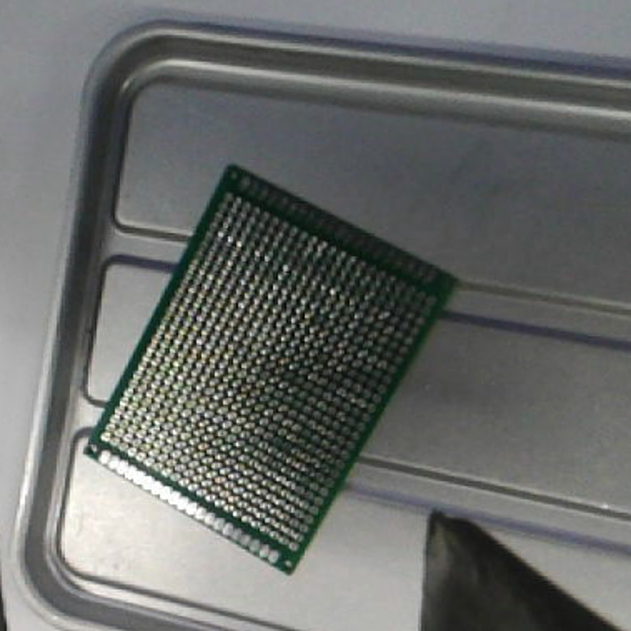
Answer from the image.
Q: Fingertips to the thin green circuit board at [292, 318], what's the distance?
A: 0.093 meters
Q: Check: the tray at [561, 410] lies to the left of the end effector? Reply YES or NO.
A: NO
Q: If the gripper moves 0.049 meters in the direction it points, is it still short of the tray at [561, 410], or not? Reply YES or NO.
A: YES
